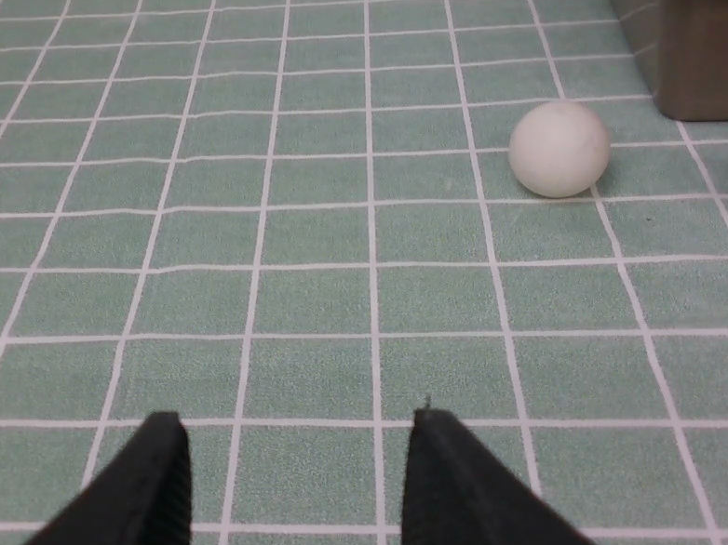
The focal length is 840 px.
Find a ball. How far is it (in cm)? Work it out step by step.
Location: (559, 147)
Edges: (559, 101), (559, 197)
Size in pixels = 197 - 101 = 96 px
Actual size: about 4.0 cm
Distance = focal length * actual size / size in pixels = 840 * 4.0 / 96 = 35.0 cm
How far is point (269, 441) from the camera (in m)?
0.286
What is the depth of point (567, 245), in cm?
34.5
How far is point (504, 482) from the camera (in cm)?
9.3
